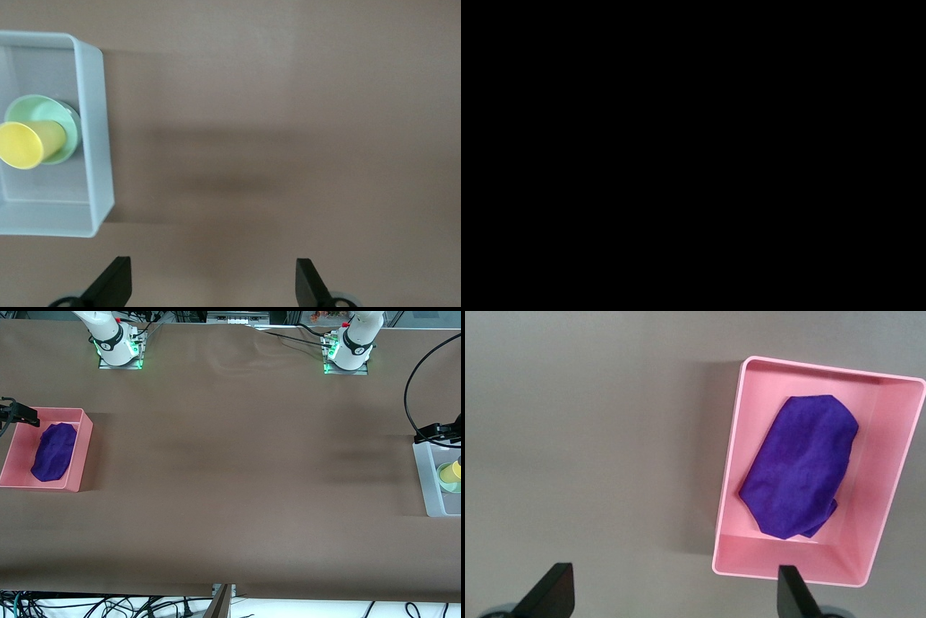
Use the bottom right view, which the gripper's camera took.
1. gripper has to go right for the cloth at (801, 465)? Write 1 for yes and 0 for no.
1
2. What's the approach-axis offset to the cloth at (801, 465) from the fingertips? Reply in plain English.
About 15.8 inches.
